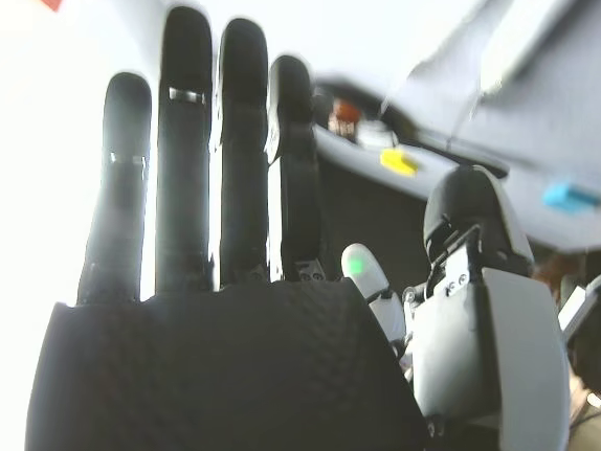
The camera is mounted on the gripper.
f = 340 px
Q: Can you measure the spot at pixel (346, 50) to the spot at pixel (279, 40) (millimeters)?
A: 80 millimeters.
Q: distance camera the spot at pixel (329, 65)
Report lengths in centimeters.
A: 35.0 centimeters.
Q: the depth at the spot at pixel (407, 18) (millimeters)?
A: 228 millimeters.
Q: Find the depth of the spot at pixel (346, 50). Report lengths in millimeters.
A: 308 millimeters.
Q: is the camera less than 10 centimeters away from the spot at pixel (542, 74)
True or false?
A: False.
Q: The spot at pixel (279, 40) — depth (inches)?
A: 13.6 inches.
